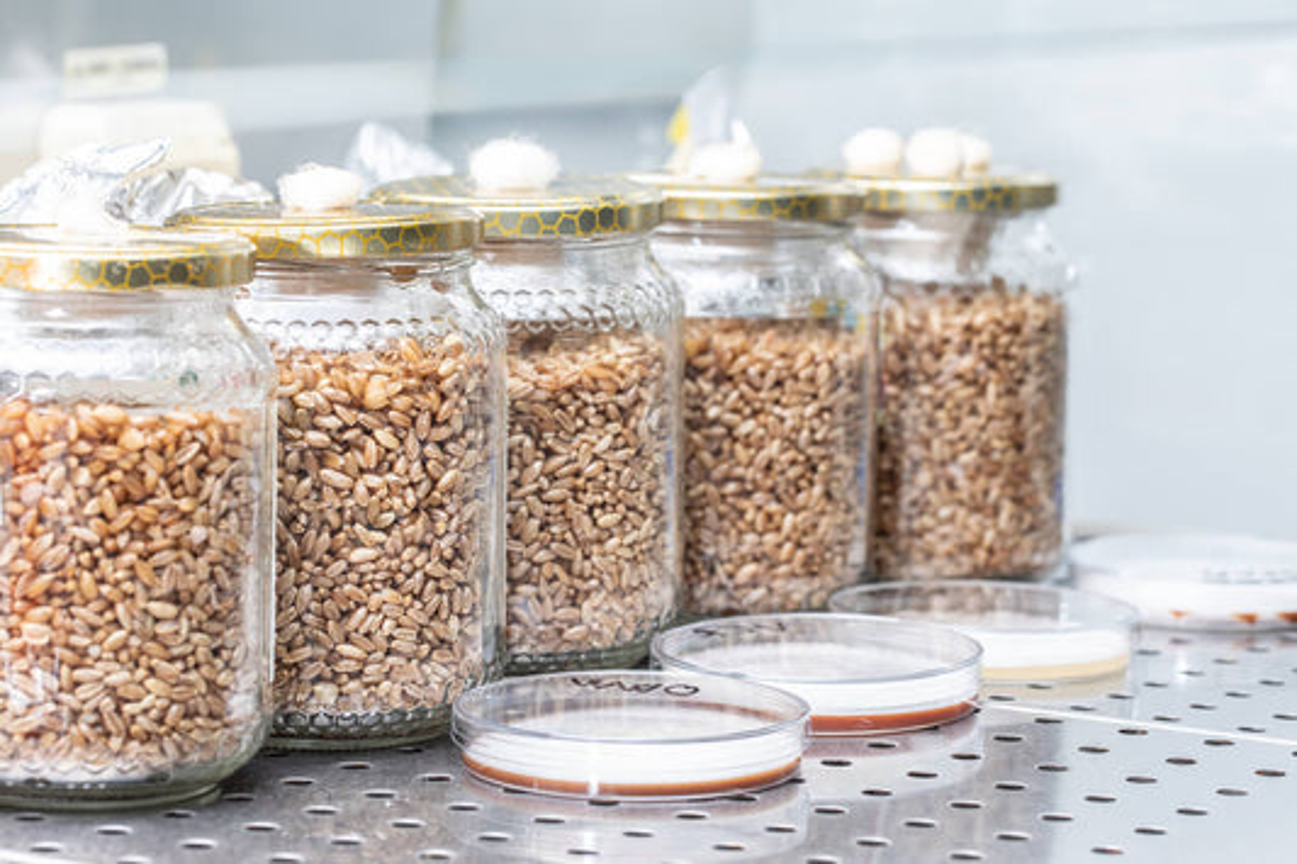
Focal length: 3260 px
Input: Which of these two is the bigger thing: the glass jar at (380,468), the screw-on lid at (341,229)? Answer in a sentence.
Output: In actual size, the bigger of the screw-on lid at (341,229) and the glass jar at (380,468) is the glass jar.
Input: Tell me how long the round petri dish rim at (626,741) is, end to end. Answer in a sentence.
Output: Physically, the round petri dish rim at (626,741) is about 3.6 inches in length.
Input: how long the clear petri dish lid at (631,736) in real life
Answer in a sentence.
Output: The estimate for the length of the clear petri dish lid at (631,736) is 3.6 inches.
